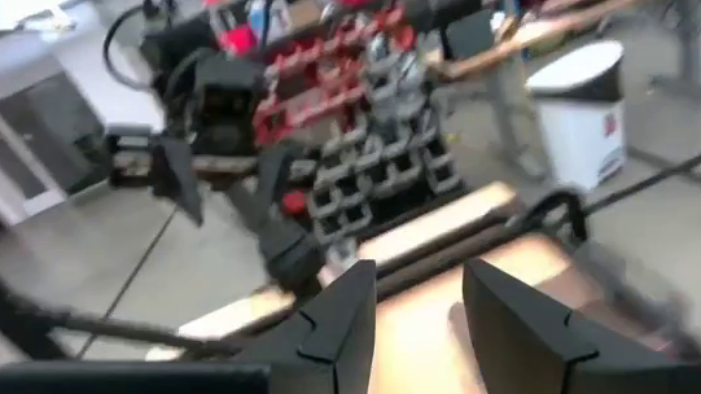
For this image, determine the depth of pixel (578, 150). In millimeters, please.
about 1985 millimeters
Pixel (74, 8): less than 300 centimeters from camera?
nope
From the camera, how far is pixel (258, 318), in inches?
about 28.7 inches
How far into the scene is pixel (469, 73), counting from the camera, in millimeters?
about 2058 millimeters
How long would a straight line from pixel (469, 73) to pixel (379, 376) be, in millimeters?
about 1832 millimeters
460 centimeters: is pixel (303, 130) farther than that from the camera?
nope
